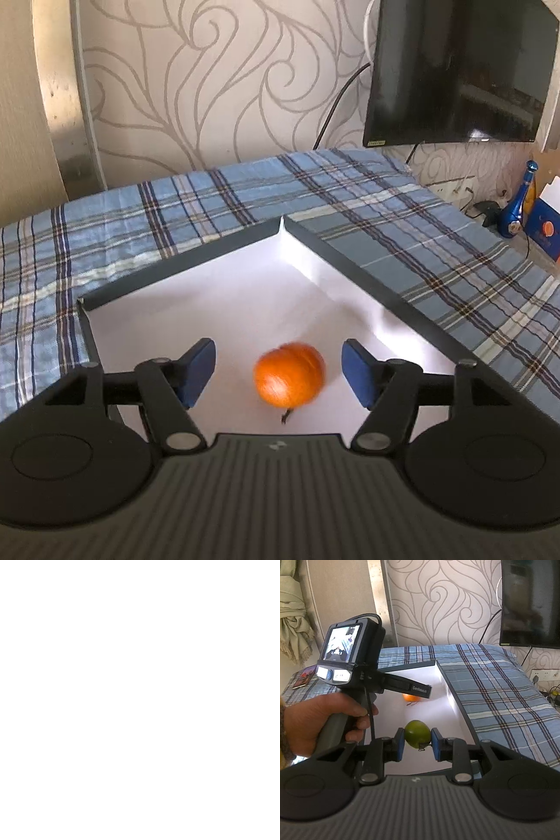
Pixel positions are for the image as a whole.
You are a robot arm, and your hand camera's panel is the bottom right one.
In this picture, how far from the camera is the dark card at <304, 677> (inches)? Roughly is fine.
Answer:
It's roughly 20in from the lens.
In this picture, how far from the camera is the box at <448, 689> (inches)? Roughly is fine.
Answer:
It's roughly 13in from the lens.
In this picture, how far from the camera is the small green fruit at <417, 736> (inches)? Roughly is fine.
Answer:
It's roughly 5in from the lens.
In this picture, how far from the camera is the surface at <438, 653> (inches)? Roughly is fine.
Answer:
It's roughly 21in from the lens.
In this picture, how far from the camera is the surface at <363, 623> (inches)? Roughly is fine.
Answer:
It's roughly 6in from the lens.
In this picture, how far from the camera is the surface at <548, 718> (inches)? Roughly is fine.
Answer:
It's roughly 10in from the lens.
